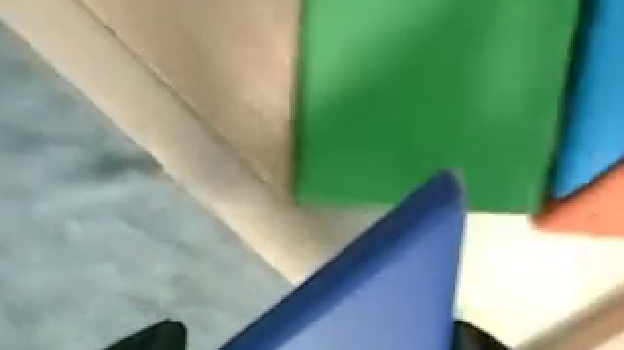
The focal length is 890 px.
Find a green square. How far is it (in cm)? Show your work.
Location: (428, 75)
Edge pixels: (299, 84), (564, 96)
Size in the image = √((564 - 299)² + (96 - 84)²) = 265 px
True size ≈ 3.6 cm
Distance from the camera = focal length · true size / size in the image = 890 · 3.6 / 265 = 12.1 cm
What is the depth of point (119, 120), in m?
0.131
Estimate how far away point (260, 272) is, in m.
0.152
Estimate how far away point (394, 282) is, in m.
0.105
